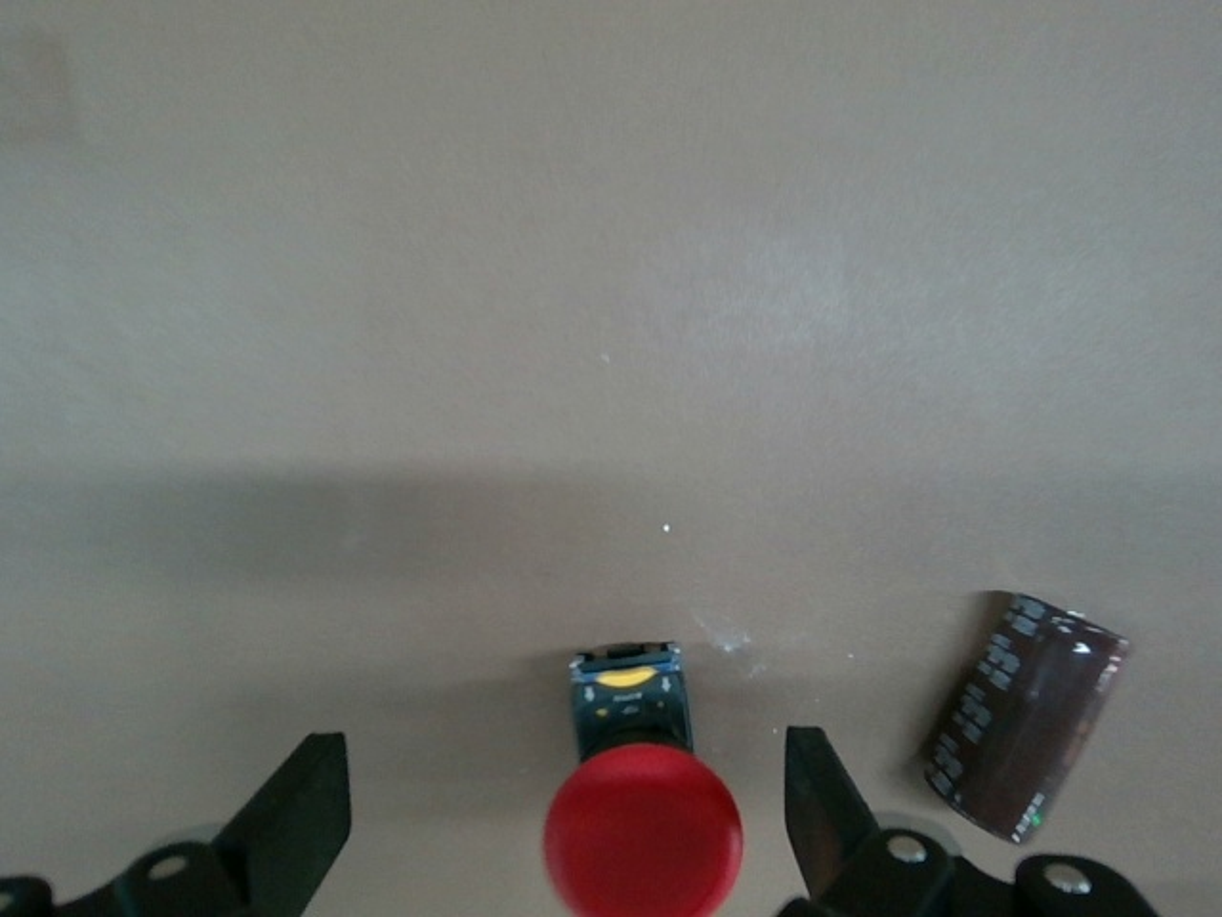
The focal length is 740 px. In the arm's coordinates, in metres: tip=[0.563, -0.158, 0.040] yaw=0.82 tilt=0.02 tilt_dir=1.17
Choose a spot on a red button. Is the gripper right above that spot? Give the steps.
Red button: pixel (642, 839)
Where the gripper would land: (570, 746)
Offset right in the image ≈ 0.015 m
Offset up in the image ≈ -0.005 m
Image right, in the arm's axes = (cos(yaw), sin(yaw)) = (cos(0.82), sin(0.82)) = (0.682, 0.731)
Image up, in the arm's axes = (-sin(yaw), cos(yaw)) = (-0.731, 0.682)
Move = offset right * image right + offset up * image up = 0.015 * (0.682, 0.731) + (-0.005) * (-0.731, 0.682) = (0.014, 0.008) m
Goal = tip + move = (0.563, -0.158) + (0.014, 0.008) = (0.577, -0.150) m
Length of the move = sqrt(0.014^2 + 0.008^2) = 0.016 m
Lined up (within 0.02 m)? 0.016 < 0.02, so yes
